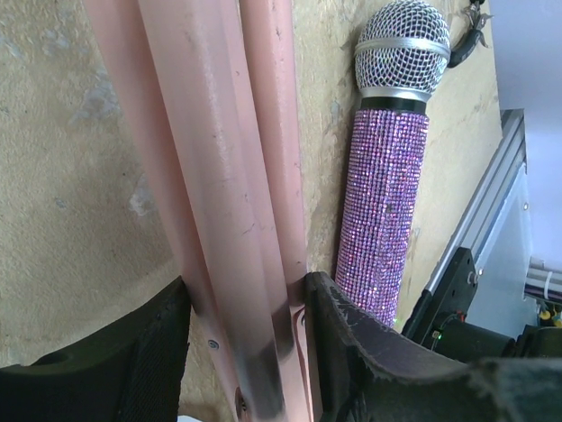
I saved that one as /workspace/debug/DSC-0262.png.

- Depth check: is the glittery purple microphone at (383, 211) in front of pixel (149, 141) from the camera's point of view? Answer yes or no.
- No.
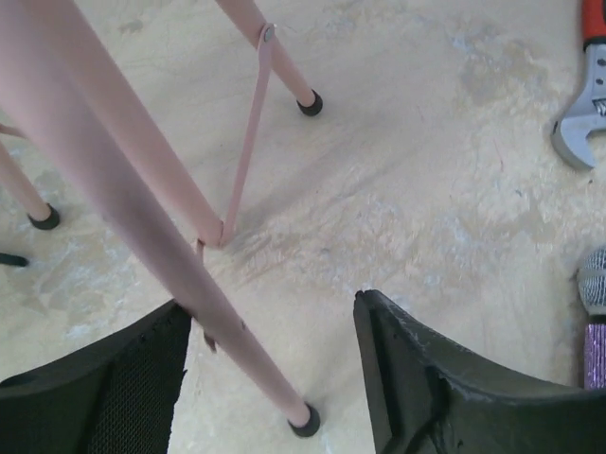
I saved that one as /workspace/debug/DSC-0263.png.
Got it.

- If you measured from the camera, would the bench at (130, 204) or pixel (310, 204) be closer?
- The bench at (130, 204).
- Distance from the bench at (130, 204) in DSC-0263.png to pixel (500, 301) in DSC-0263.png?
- 11 in.
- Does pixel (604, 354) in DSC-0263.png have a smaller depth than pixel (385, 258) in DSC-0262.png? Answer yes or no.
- No.
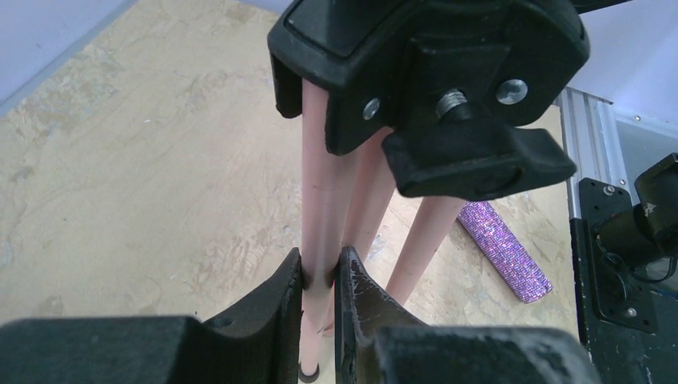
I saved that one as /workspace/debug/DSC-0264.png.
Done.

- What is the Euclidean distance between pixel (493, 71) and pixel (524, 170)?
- 1 in.
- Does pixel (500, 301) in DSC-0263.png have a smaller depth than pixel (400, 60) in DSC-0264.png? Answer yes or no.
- No.
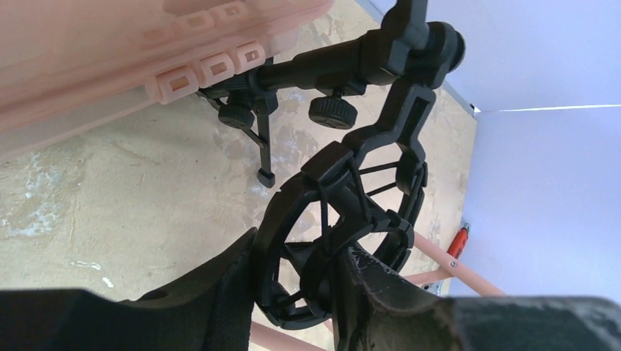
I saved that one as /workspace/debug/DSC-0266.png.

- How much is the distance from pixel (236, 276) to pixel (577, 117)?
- 31 in.
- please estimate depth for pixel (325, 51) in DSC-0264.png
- 3 in.
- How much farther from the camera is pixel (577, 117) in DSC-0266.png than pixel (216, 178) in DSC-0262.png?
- 21 in.
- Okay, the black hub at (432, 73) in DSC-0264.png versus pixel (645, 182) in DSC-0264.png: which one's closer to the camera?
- The black hub at (432, 73) in DSC-0264.png.
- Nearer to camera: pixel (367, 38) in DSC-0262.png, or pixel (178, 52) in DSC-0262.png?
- Pixel (178, 52) in DSC-0262.png.
